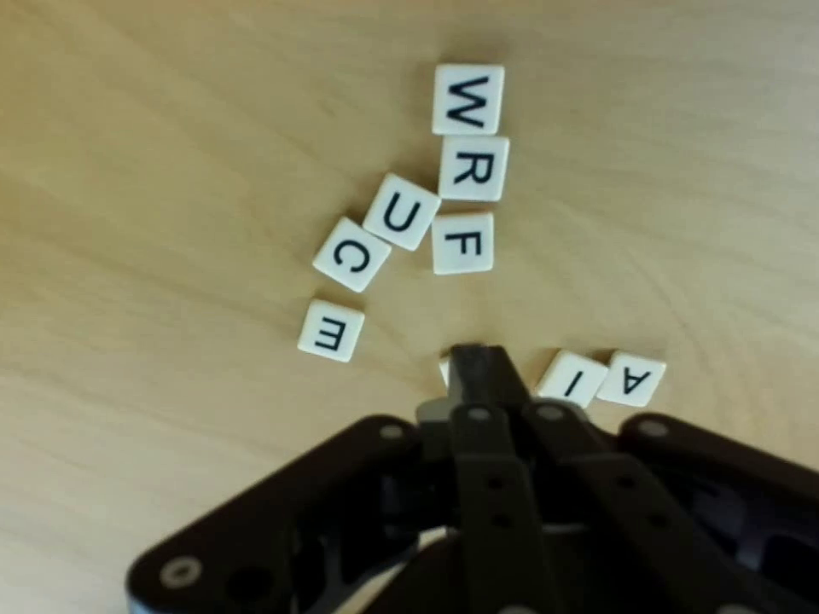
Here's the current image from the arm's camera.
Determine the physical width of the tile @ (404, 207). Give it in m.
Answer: I'd say 0.019 meters.
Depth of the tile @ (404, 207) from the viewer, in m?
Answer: That's 0.188 meters.
